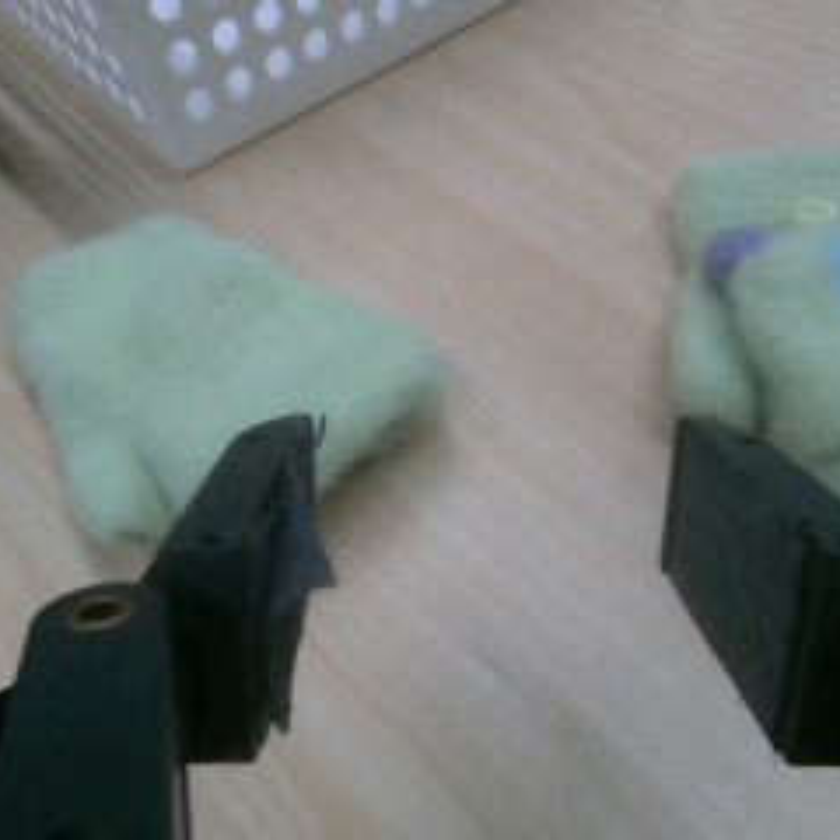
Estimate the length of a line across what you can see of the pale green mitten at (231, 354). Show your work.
True span ≈ 7.9 cm
Edges: (50, 423), (362, 306)
Span in pixels = √((362 - 50)² + (423 - 306)²) = 333 px
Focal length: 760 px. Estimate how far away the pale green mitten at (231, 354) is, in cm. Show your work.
Distance = focal length · true span / span in pixels = 760 · 7.9 / 333 = 18.0 cm
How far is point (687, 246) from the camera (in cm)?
20.3
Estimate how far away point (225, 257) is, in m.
0.196
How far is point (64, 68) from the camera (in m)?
0.281
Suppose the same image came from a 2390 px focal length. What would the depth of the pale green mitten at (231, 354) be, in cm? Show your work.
Distance = focal length · true span / span in pixels = 2390 · 7.9 / 333 = 56.7 cm
